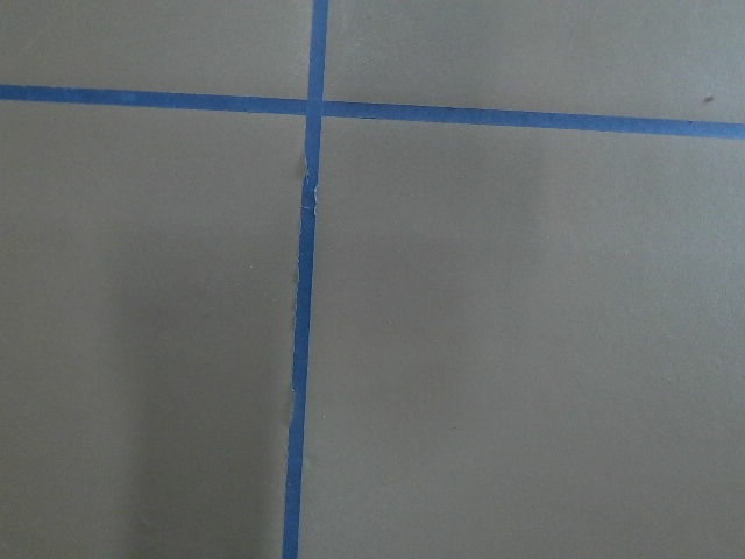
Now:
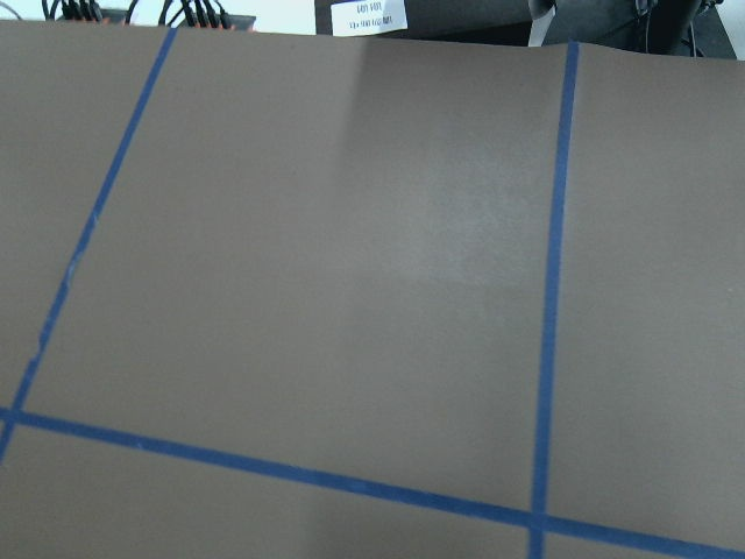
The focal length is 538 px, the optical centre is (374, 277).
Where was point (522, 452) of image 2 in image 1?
[298, 43]
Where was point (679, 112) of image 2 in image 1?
out of view
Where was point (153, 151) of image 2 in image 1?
out of view
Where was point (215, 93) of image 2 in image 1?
out of view
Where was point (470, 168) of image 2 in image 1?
out of view
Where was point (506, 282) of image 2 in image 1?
out of view
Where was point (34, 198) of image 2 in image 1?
out of view
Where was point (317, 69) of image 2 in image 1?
out of view
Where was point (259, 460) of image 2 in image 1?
[13, 86]
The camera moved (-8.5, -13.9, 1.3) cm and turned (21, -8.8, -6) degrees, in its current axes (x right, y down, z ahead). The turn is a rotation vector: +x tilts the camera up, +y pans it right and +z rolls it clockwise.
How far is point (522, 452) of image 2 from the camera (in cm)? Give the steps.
Same point in image 1: (298, 43)
Lens distortion: small
Without the rotation = (298, 43) rotated by (-21, 8.8, 6) degrees = (397, 252)
Parallax in y = 252 − 452 = -200 px
Pixels from centre = 252 − 277 = -25 px
Depth = (focal length × move down − pixels from centre × move ahead) / parallax = (538 × (-13.9) − (-25) × 1.3) / (-200) = (-7478.2 − (-32.5)) / (-200) = -7445.7 / (-200) = 37.2 cm
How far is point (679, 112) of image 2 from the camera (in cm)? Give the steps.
Same point in image 1: out of view, so can't triangulate
Depth ≈ 45.9 cm
